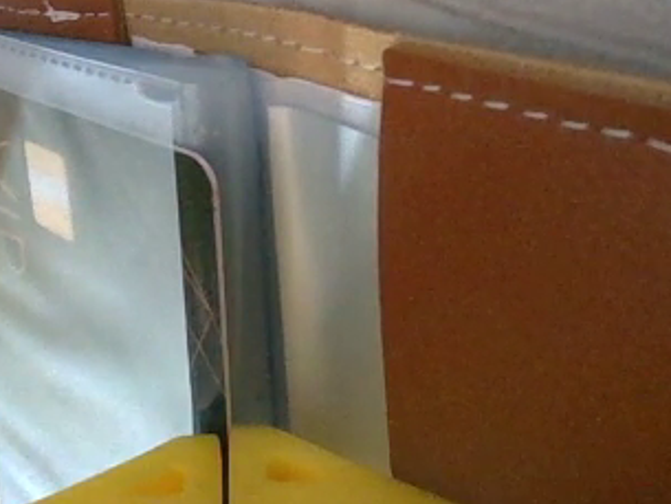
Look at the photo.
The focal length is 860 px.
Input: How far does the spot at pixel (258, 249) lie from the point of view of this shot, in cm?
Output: around 8.7 cm
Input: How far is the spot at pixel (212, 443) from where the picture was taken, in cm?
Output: around 8.8 cm
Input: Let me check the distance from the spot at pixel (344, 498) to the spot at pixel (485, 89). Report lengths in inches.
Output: around 1.5 in
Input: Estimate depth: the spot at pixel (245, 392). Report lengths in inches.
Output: around 3.6 in
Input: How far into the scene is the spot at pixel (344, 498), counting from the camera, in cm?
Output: around 7.8 cm
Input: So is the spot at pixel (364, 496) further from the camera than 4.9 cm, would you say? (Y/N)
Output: Y
